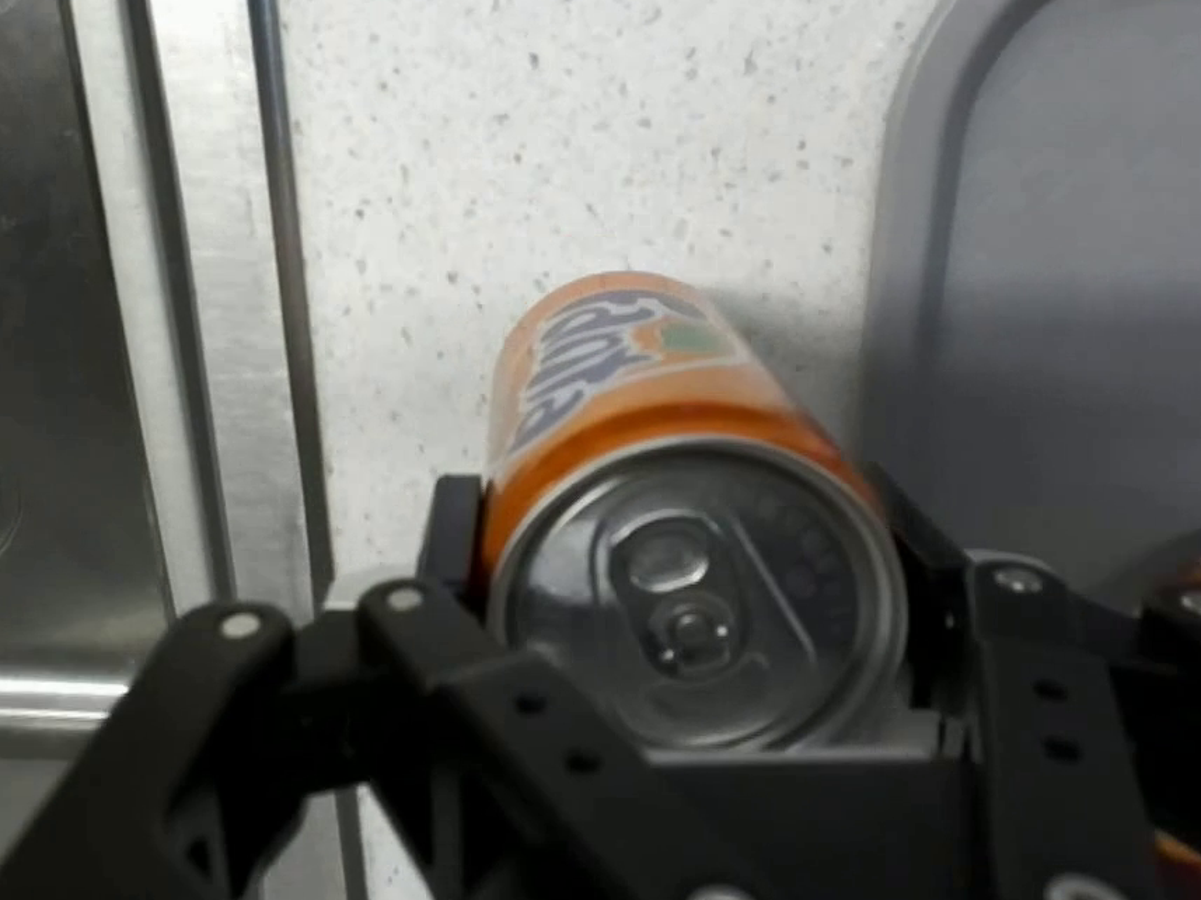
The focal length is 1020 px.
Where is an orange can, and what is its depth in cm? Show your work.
Position in the image: (687, 551)
Edges: (485, 509), (876, 509)
Size in pixels = 876 - 485 = 391 px
Real size ≈ 5.2 cm
Depth = focal length · real size / size in pixels = 1020 · 5.2 / 391 = 13.6 cm
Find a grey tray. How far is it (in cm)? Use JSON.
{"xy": [1110, 324], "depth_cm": 23.6}
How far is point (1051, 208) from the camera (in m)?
0.228
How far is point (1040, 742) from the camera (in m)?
0.086
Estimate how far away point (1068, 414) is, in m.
0.245
